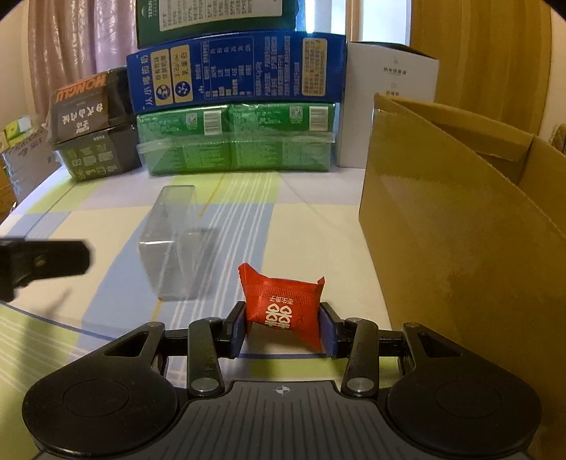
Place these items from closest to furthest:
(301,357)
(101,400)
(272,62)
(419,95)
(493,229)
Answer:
(101,400)
(493,229)
(301,357)
(272,62)
(419,95)

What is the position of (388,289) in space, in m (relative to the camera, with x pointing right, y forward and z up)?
(0.074, 0.173, -0.031)

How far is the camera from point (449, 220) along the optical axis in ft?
0.310

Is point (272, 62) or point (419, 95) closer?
point (272, 62)

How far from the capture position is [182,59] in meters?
0.240

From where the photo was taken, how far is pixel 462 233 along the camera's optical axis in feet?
0.276

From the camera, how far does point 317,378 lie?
141mm

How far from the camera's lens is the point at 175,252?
0.157m

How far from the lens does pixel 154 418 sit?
4.2 cm

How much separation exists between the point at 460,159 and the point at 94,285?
266 millimetres

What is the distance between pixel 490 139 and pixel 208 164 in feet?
1.082

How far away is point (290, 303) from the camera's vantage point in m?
0.125

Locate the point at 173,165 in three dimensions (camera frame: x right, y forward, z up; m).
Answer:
(-0.147, 0.326, 0.108)

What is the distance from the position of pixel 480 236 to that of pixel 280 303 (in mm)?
92

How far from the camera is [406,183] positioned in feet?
0.451

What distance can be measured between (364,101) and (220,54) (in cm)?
18.3

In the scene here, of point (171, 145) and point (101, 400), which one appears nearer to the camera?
point (101, 400)
